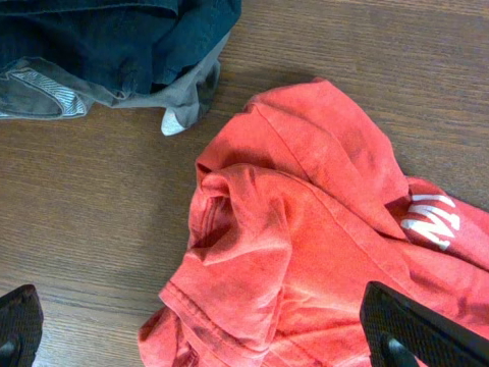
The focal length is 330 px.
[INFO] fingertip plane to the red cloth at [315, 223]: 11 centimetres
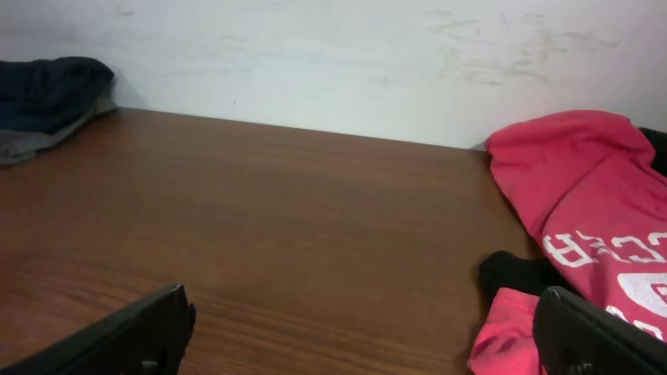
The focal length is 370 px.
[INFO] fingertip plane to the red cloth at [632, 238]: 24 centimetres
